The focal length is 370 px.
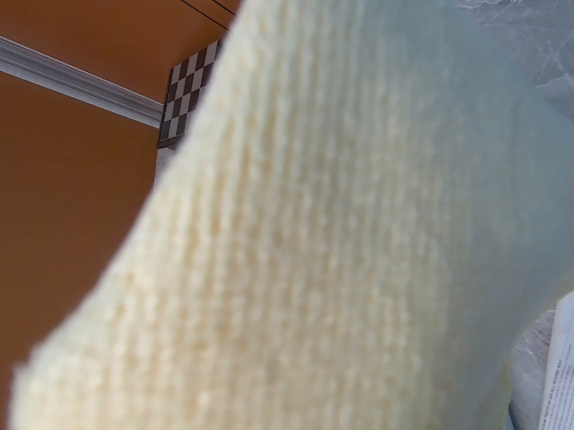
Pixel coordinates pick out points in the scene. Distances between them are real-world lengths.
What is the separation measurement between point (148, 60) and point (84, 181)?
0.266m

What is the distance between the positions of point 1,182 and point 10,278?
0.164m

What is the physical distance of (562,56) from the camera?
0.258 meters

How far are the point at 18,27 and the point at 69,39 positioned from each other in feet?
0.255

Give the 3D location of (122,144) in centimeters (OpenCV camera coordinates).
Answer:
(-35.5, -14.2, 89.3)

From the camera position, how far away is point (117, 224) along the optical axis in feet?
2.776

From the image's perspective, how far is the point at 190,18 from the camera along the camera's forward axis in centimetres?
67.7

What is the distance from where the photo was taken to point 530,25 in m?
0.283

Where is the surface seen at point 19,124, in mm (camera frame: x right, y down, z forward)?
(-495, -156, 790)

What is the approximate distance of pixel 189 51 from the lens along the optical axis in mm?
756

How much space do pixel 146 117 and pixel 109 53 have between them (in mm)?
159

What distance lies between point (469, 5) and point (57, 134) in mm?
794

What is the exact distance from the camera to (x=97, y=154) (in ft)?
2.822

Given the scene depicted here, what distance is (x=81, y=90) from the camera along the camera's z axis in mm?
858

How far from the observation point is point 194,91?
2.284ft

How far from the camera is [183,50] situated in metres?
0.759

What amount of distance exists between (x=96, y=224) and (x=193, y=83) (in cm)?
34.9

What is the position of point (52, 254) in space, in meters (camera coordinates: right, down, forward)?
(-0.441, 0.075, 0.780)
